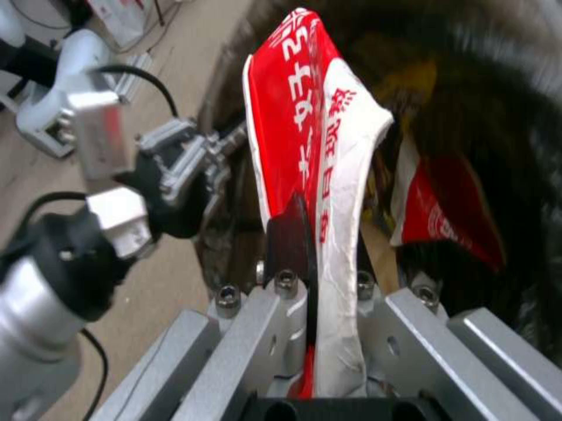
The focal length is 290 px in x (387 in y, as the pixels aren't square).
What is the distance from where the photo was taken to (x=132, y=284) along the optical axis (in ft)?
3.082
